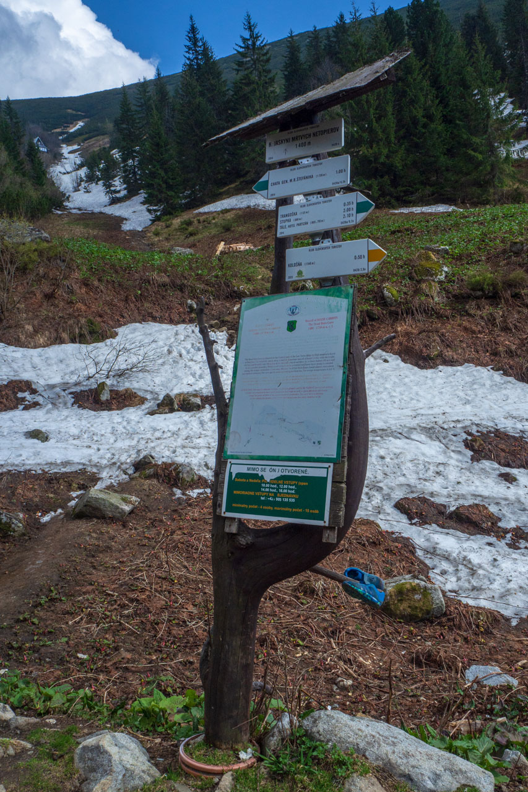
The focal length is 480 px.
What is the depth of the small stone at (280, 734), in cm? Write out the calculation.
Edge pixels: (293, 716), (262, 753)
Real span ~ 25.2 cm
Apparent span = sqrt((293 - 262)**2 + (753 - 716)**2) = 48 px
Distance = focal length * real span / apparent span = 480 * 25.2 / 48 = 252.0 cm
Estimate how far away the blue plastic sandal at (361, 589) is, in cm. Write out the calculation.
Edge pixels: (343, 582), (384, 599)
Real span ~ 23.5 cm
Apparent span = sqrt((384 - 343)**2 + (599 - 582)**2) = 44 px
Distance = focal length * real span / apparent span = 480 * 23.5 / 44 = 256.4 cm
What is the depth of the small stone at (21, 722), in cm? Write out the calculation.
Edge pixels: (7, 721), (38, 723)
Real span ~ 18.4 cm
Apparent span = sqrt((38 - 7)**2 + (723 - 721)**2) = 31 px
Distance = focal length * real span / apparent span = 480 * 18.4 / 31 = 284.9 cm
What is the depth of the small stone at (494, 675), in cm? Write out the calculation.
Edge pixels: (465, 674), (517, 680)
Real span ~ 38.9 cm
Apparent span = sqrt((517 - 465)**2 + (680 - 674)**2) = 52 px
Distance = focal length * real span / apparent span = 480 * 38.9 / 52 = 359.1 cm
